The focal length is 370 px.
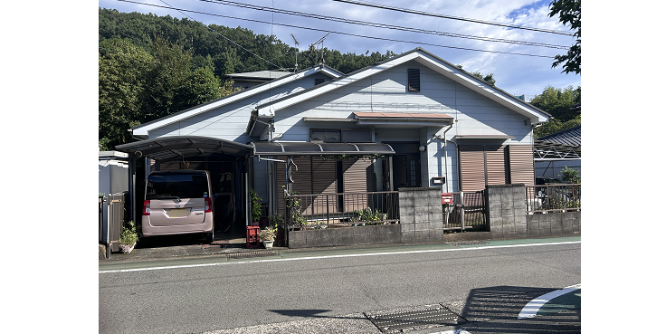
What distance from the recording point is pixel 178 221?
29.4ft

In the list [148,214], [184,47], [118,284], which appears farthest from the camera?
[184,47]

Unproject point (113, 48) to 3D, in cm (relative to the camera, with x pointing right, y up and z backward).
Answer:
(-1634, 883, -2734)

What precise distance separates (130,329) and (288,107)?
26.5 ft

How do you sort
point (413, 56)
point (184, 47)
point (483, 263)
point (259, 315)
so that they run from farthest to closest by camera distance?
1. point (184, 47)
2. point (413, 56)
3. point (483, 263)
4. point (259, 315)

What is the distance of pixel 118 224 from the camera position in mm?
8671

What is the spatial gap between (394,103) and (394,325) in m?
9.17

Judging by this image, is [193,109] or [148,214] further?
[193,109]

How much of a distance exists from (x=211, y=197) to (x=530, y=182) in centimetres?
1056

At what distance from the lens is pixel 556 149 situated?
17489mm

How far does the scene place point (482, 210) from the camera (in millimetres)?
10142

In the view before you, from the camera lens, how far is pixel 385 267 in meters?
6.66

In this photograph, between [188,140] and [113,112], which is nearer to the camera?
[188,140]

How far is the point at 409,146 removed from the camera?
1249 cm

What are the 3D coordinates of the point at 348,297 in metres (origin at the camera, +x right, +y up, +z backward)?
(0.21, -1.75, -4.99)

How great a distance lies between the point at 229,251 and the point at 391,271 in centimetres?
406

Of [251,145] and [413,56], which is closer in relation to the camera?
[251,145]

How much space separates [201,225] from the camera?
358 inches

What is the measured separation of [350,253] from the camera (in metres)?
8.02

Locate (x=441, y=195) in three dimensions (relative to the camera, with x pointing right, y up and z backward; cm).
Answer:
(279, -72, -959)

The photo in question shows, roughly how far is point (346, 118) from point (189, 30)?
88.5 ft

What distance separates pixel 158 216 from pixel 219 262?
2422 mm

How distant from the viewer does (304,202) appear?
35.1ft
